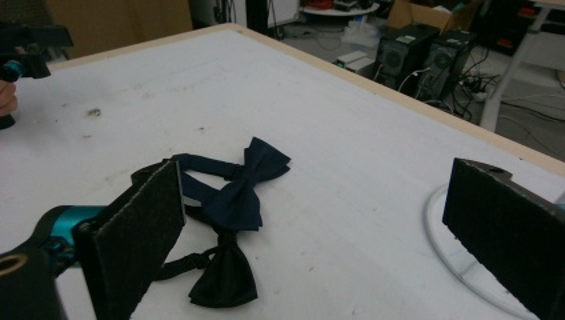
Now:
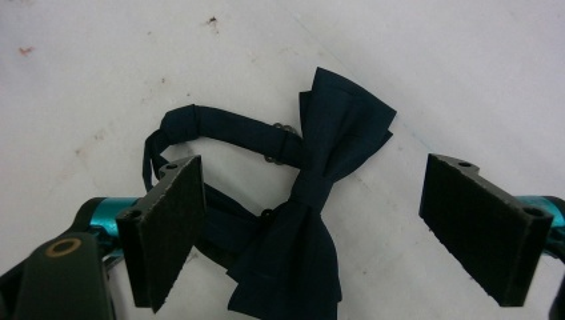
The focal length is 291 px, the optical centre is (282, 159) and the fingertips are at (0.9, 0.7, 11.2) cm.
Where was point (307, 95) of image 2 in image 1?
[247, 149]
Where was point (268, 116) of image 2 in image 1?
[227, 159]
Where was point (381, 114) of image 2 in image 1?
[283, 157]
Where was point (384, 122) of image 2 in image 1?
[284, 160]
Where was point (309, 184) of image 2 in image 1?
[246, 172]
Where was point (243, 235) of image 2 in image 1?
[208, 194]
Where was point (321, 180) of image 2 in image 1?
[253, 173]
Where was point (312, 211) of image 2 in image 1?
[248, 181]
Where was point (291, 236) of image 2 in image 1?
[235, 192]
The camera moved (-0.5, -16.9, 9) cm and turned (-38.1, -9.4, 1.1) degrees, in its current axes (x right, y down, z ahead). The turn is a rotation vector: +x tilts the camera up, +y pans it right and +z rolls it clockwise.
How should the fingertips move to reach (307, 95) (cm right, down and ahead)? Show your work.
Same point in image 1: (247, 149)
Lens distortion: small
Without the rotation = (247, 149) rotated by (38.1, 9.4, -1.1) degrees = (291, -85)
Disparity in y = -85 - 95 = -180 px
Pixels from centre = -85 - 159 = -244 px
Depth = (focal length * move down - pixels from centre * move ahead) / disparity = (291 * (-16.9) - (-244) * 9) / (-180) = (-4917.9 - (-2196)) / (-180) = -2721.9 / (-180) = 15.1 cm
Right of the camera = (x - centre x) * depth / focal length = (307 - 282) * 15.1 / 291 = 1.3 cm
Down from the camera = (y - centre y) * depth / focal length = (95 - 159) * 15.1 / 291 = -3.3 cm
From the fingertips = (right, down, depth) - fingertips = (1.3, -3.3, 15.1) - (0.9, 0.7, 11.2) = (0.4, -4.0, 3.9) cm
Would the fingertips close on that exact spot? no
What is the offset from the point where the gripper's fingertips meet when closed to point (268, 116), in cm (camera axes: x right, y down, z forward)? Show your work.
Same point in image 1: (227, 159)
Lens distortion: small
Without the rotation = (227, 159) rotated by (38.1, 9.4, -1.1) degrees = (267, -66)
Disparity in y = -66 - 116 = -182 px
Pixels from centre = -66 - 159 = -225 px
Depth = (focal length * move down - pixels from centre * move ahead) / disparity = (291 * (-16.9) - (-225) * 9) / (-182) = (-4917.9 - (-2025)) / (-182) = -2892.9 / (-182) = 15.9 cm
Right of the camera = (x - centre x) * depth / focal length = (268 - 282) * 15.9 / 291 = -0.8 cm
Down from the camera = (y - centre y) * depth / focal length = (116 - 159) * 15.9 / 291 = -2.3 cm
From the fingertips = (right, down, depth) - fingertips = (-0.8, -2.3, 15.9) - (0.9, 0.7, 11.2) = (-1.7, -3.0, 4.7) cm
Would the fingertips close on that exact spot? no
